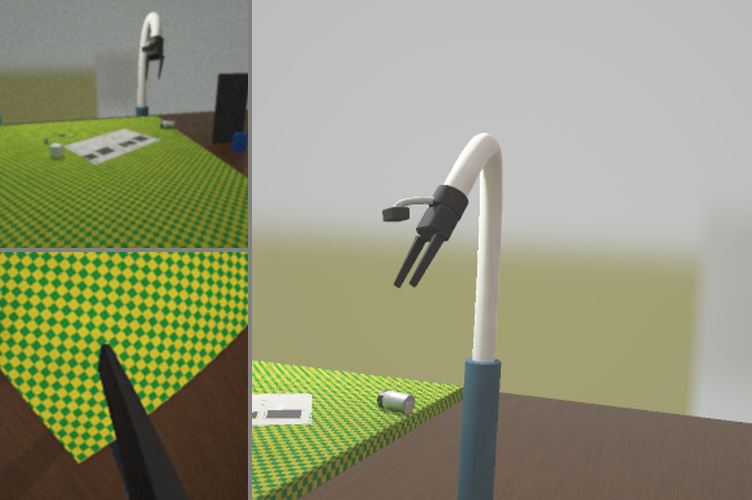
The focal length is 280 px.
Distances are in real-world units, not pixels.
Point <57, 453> and point <216, 391> sit about 87 centimeters from each other.
From where the picture was taken, point <57, 453> is about 135 centimeters away.
Between point <199, 468> and point <74, 347>, the lens is nearest to point <74, 347>.
The 3D distance between point <199, 468> and point <74, 347> comes to 145 centimeters.
The z-distance from the camera to point <216, 391> is 148 centimeters.
